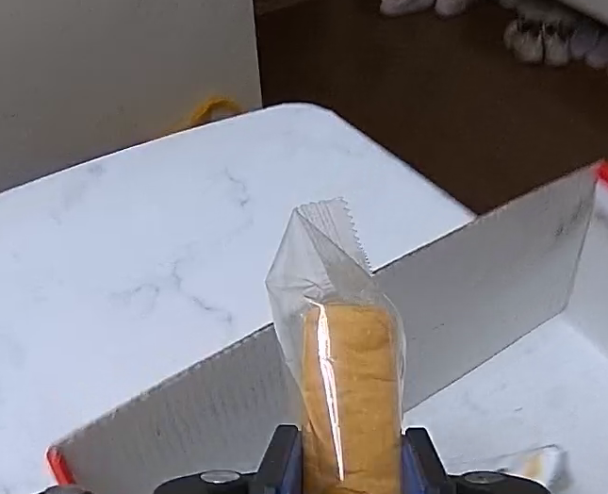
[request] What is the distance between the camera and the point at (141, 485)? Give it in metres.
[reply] 0.26m.
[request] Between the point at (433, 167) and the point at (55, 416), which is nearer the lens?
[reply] The point at (55, 416).
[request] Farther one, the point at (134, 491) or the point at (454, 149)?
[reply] The point at (454, 149).
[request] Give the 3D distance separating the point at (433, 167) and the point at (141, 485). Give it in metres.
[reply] 1.57m.
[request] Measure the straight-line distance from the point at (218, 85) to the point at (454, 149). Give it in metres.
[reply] 0.71m.
